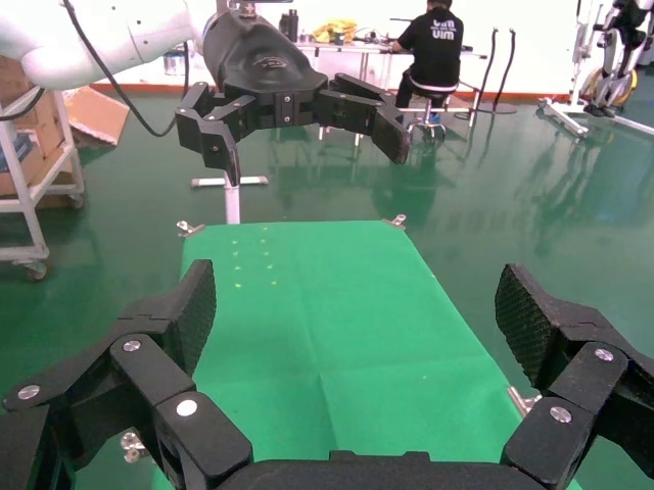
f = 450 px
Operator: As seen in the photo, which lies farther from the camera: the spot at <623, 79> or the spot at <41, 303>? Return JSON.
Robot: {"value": "spot at <623, 79>"}
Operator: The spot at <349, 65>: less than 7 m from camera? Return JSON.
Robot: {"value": true}
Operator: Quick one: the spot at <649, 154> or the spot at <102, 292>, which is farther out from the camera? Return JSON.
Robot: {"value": "spot at <649, 154>"}
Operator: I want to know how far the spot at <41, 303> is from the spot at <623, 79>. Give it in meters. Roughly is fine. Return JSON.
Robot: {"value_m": 4.8}
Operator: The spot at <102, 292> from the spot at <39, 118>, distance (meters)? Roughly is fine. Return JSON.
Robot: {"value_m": 0.9}
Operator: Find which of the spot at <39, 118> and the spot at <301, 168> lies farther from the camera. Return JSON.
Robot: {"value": "spot at <301, 168>"}
